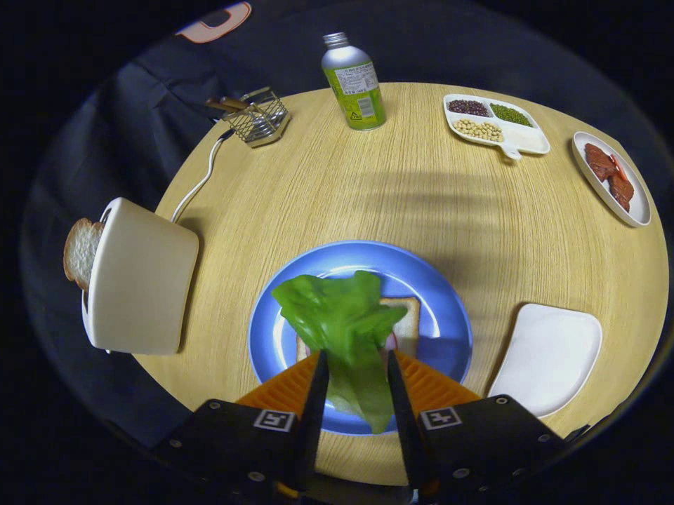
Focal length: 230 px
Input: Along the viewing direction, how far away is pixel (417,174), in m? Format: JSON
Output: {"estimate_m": 0.255}
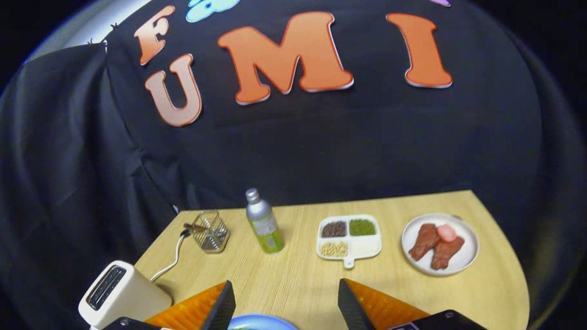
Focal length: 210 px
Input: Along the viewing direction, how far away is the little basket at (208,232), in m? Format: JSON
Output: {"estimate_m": 0.523}
